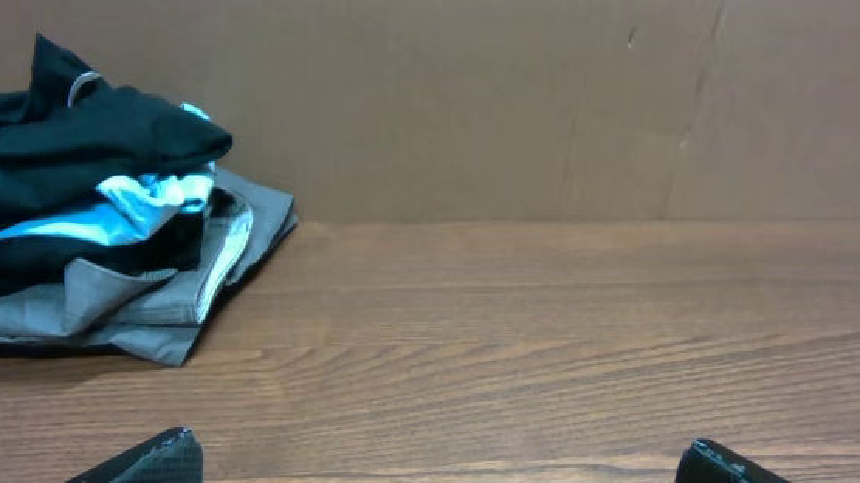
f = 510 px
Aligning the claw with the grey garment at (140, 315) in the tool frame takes 8 inches left and 4 inches down.
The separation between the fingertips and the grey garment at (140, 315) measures 13 inches.
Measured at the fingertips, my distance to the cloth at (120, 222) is 13 inches.
